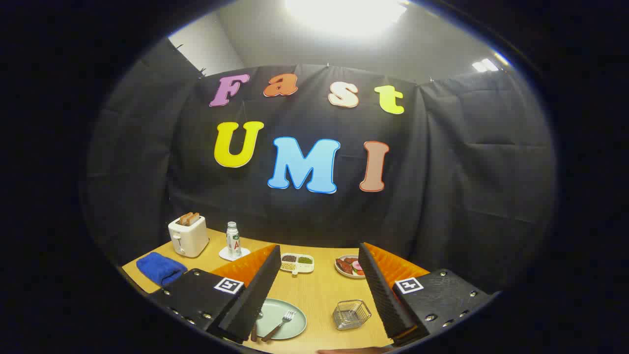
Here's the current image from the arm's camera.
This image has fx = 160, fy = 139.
> For this image, is the white toaster at (188, 237) less than 100 cm away from the camera? (Y/N)
Y
> For this image, is the spot at pixel (325, 96) less than 110 cm away from the camera? (Y/N)
Y
> For this image, is the small bottle at (233, 240) less than 33 cm away from the camera? (Y/N)
N
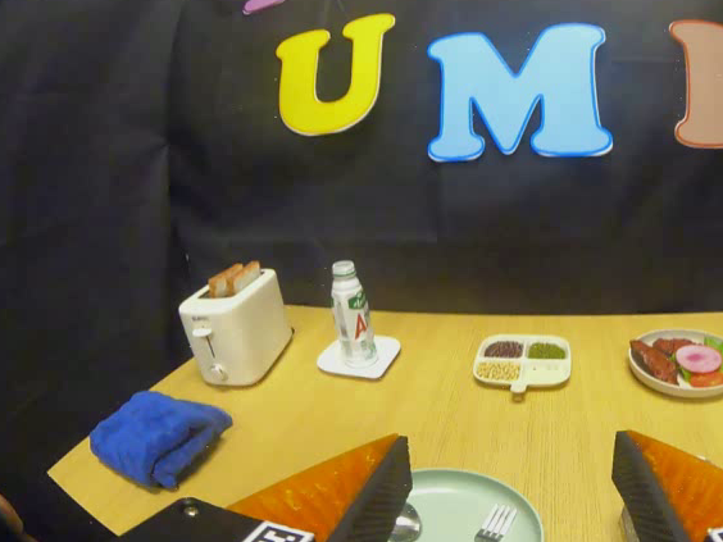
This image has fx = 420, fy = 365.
> For this image, is the tabletop at (563, 437) less than 21 cm away from the camera? (Y/N)
N
> For this image, is the spot at pixel (704, 442) less than 80 cm away from the camera? (Y/N)
Y
> For this image, is the spot at pixel (278, 163) less than 48 cm away from the camera? (Y/N)
N
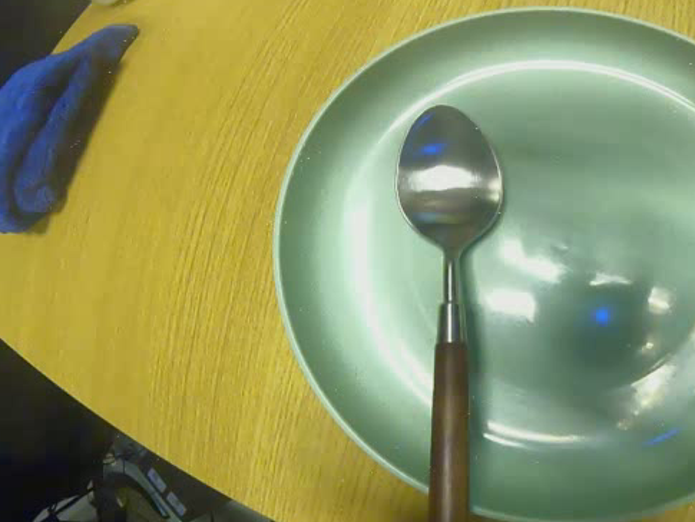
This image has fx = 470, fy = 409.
> For this image, is the spot at pixel (655, 330) less than 30 cm away from the camera? (Y/N)
Y
> For this image, is the spot at pixel (297, 207) less than 40 cm away from the camera? (Y/N)
Y
> For this image, is the plate at (356, 319) less than 10 cm away from the camera? (Y/N)
N
